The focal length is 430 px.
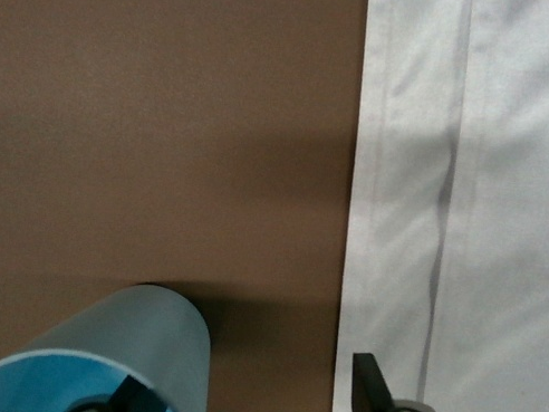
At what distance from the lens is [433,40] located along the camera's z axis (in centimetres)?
18.0

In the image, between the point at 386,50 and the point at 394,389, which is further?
the point at 394,389

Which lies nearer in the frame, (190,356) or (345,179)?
(190,356)

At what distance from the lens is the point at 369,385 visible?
129 millimetres

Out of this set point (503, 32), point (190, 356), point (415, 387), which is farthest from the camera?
point (415, 387)

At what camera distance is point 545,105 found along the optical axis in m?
0.183

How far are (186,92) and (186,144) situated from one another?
0.022 metres

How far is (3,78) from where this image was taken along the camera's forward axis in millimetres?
187

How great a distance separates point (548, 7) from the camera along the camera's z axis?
0.176 metres

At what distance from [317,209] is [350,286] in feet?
0.129

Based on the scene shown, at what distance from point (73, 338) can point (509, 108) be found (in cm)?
18.8

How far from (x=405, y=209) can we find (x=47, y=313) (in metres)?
0.173

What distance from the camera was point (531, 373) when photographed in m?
0.203

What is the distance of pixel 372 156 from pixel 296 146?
1.32 inches

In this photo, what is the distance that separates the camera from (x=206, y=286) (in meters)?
0.201

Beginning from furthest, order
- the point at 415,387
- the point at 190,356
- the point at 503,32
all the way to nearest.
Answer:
1. the point at 415,387
2. the point at 503,32
3. the point at 190,356

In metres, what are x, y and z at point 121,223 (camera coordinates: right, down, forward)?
(-0.069, 0.008, 0.197)

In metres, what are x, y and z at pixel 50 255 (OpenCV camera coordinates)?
(-0.103, 0.023, 0.200)

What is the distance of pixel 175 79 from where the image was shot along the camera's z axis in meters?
0.186

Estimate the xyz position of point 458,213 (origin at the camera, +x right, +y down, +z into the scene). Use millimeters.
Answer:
(82, 3, 191)

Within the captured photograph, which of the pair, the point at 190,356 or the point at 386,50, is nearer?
the point at 190,356

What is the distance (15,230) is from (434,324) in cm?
19.8

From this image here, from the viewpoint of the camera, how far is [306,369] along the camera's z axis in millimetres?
207
